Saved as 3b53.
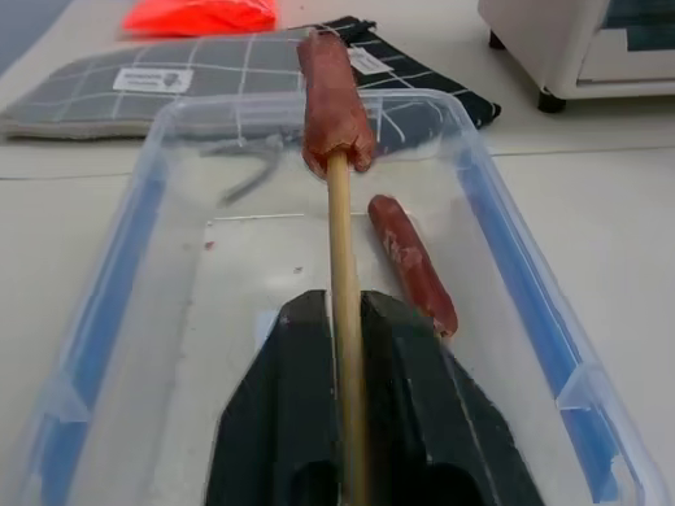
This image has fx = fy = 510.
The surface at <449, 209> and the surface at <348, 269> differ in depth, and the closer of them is the surface at <348, 269>.
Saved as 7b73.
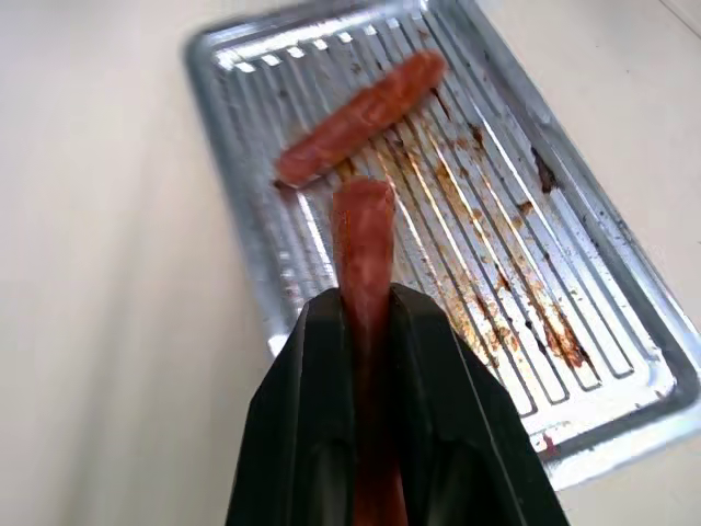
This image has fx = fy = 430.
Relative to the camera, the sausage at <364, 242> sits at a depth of 0.089 m.
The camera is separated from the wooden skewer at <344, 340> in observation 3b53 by 0.082 m.
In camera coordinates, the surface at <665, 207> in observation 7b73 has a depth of 0.180 m.
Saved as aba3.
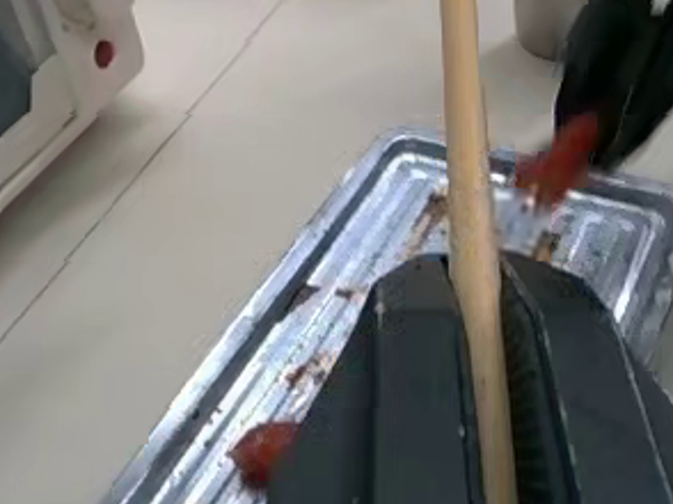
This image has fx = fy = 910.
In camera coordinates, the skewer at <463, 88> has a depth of 0.108 m.
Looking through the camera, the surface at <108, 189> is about 0.410 m away.
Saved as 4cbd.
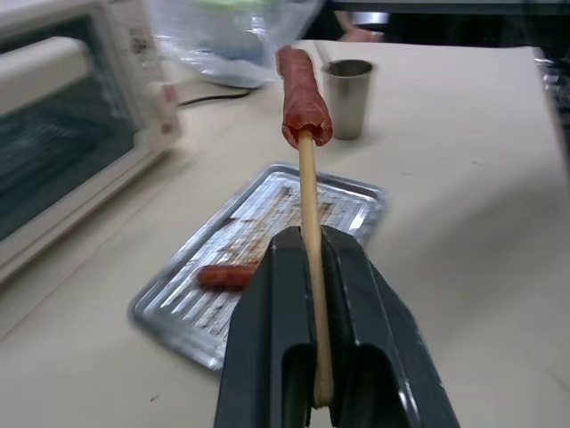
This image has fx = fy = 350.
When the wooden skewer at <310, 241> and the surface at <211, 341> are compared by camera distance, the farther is the surface at <211, 341>.
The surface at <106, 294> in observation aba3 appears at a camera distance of 0.361 m.
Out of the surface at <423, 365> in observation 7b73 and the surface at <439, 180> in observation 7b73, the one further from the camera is the surface at <439, 180> in observation 7b73.
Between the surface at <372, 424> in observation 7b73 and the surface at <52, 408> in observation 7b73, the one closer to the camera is the surface at <372, 424> in observation 7b73.
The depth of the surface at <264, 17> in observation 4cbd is 0.568 m.
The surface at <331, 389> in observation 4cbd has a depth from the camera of 0.067 m.
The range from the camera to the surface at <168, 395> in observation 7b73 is 0.174 m.
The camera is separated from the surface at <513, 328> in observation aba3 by 0.079 m.
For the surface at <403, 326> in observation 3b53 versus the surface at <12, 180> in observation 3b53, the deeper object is the surface at <12, 180> in observation 3b53.
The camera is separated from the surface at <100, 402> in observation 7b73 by 0.174 m.
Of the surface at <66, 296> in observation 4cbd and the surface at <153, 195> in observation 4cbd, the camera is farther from the surface at <153, 195> in observation 4cbd.
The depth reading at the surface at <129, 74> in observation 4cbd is 0.339 m.
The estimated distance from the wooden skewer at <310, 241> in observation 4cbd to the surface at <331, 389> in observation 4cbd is 0.034 m.
